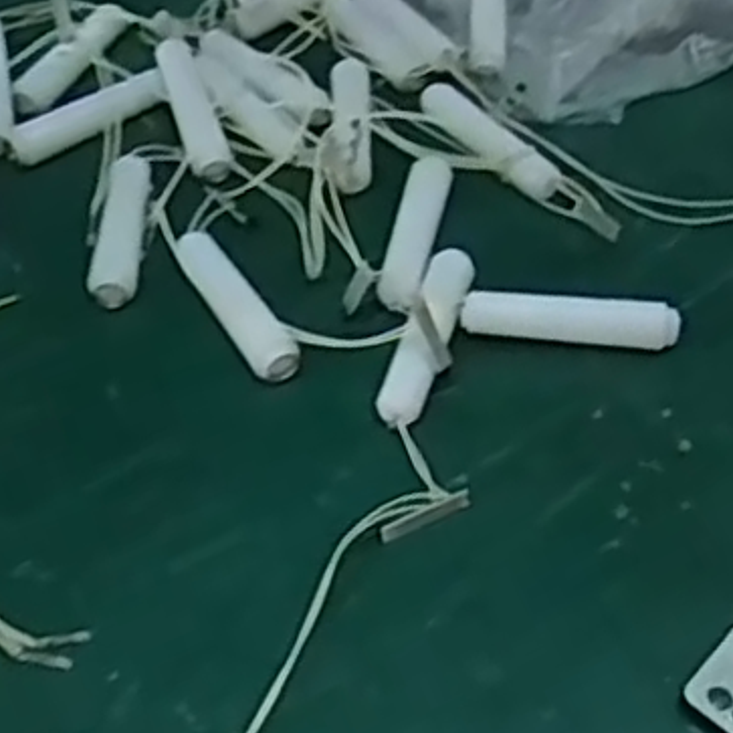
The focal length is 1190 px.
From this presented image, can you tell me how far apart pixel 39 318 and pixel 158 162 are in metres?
0.104

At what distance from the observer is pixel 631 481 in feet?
1.495

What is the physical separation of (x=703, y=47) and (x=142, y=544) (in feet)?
1.341

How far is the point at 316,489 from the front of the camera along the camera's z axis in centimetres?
45.6

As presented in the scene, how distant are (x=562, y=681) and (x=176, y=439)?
17.8cm

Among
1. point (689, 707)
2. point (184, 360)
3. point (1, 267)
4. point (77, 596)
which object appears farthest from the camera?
point (1, 267)

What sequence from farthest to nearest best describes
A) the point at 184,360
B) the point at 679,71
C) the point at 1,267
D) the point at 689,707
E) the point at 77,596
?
1. the point at 679,71
2. the point at 1,267
3. the point at 184,360
4. the point at 77,596
5. the point at 689,707

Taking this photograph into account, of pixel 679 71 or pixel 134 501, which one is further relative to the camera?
pixel 679 71

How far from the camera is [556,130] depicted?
60.9cm

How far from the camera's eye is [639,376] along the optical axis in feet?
1.614

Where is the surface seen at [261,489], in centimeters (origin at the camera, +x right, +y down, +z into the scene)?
(-4.0, 4.7, 45.7)

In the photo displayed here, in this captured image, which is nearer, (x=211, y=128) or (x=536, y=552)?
(x=536, y=552)

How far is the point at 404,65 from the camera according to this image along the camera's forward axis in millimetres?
628

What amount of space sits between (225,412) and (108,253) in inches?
4.26

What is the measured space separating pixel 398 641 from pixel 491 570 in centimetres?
4.5

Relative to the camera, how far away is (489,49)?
0.641 m

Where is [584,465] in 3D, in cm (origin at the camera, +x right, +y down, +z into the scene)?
(8.5, 3.9, 46.2)

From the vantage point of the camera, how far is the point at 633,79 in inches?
24.37

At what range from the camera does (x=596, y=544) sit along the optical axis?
0.437m

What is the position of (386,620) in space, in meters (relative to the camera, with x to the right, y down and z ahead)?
(0.007, 0.088, 0.413)

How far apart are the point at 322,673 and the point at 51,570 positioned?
0.111m

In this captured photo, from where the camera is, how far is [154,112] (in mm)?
621

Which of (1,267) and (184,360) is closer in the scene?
(184,360)
